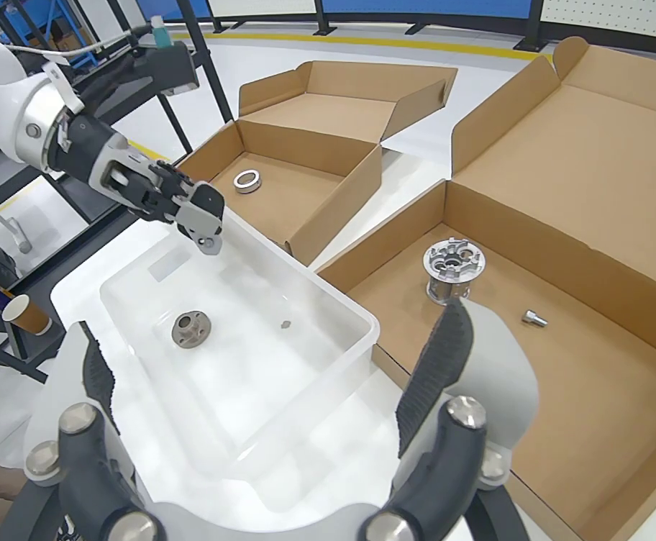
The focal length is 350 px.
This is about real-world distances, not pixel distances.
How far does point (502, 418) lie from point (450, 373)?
0.046 feet

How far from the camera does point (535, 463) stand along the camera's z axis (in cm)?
29.8

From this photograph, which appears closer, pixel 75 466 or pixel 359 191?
pixel 75 466

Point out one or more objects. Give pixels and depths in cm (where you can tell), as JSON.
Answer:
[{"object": "flanged metal disc", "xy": [191, 329], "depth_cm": 42.4}, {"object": "metal ring", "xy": [249, 180]}]

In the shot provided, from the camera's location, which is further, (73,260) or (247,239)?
(73,260)

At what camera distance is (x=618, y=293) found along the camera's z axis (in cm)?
35.1

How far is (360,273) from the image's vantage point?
0.433 metres

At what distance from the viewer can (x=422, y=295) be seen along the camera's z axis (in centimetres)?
41.8

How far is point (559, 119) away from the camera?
17.11 inches

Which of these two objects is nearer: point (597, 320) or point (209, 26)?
point (597, 320)

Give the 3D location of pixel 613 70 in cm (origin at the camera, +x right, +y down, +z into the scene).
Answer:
(34.0, -23.6, 43.2)

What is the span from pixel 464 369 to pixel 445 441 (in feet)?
0.055

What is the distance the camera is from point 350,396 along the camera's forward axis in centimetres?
36.0

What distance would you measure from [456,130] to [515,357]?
38.1 cm

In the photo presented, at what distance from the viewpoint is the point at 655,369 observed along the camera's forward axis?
0.330 metres

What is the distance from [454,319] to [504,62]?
6.653ft

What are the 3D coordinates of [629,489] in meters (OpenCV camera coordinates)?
(0.229, 0.166, 0.266)

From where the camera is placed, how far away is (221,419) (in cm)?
36.4
